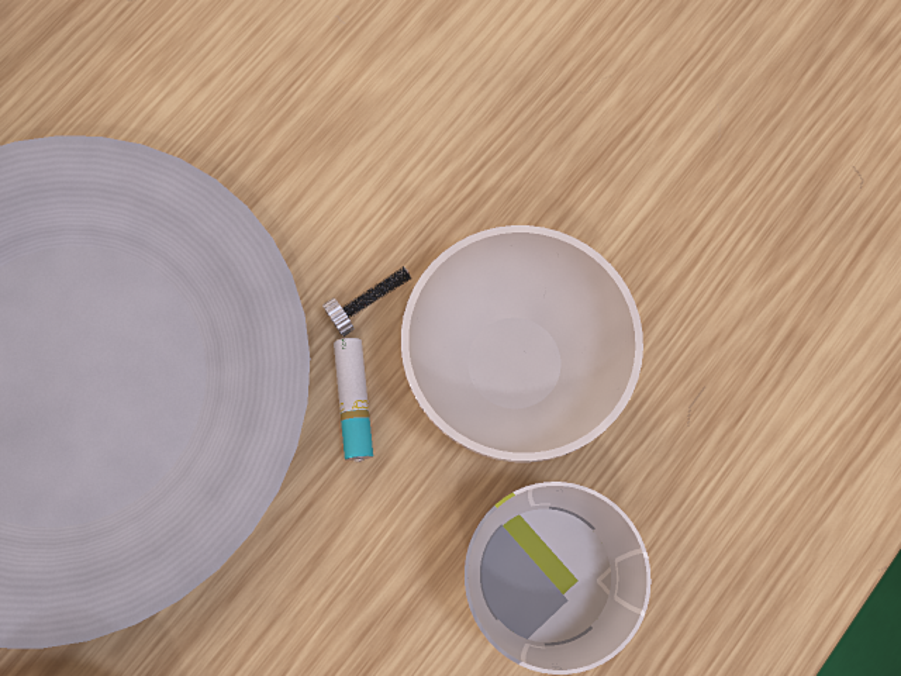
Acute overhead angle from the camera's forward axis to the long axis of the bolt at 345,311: 55 deg
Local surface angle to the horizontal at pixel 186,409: 0 deg
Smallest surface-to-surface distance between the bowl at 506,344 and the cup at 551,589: 0.8 cm
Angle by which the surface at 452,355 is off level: 38 deg
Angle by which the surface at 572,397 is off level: 41 deg
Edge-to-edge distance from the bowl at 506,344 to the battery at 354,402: 2.3 cm
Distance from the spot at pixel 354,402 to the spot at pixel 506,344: 6.1 cm
